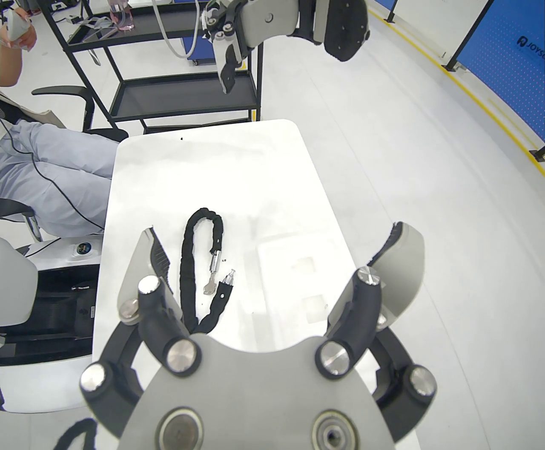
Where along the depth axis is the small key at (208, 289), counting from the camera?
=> About 45.2 centimeters.
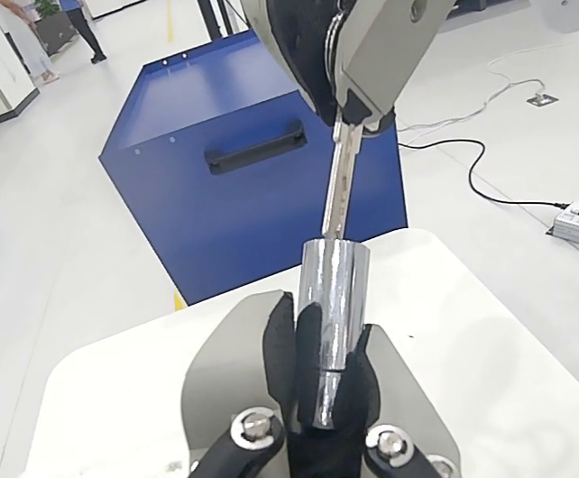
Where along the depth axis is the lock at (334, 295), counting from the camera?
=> About 11.8 centimeters.
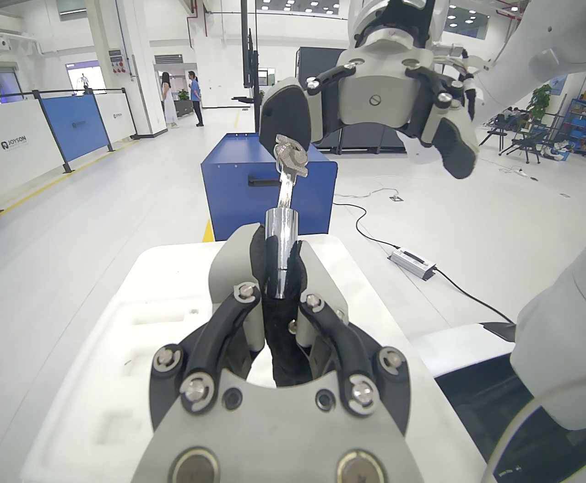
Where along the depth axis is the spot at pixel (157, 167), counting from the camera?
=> About 336.5 centimeters.
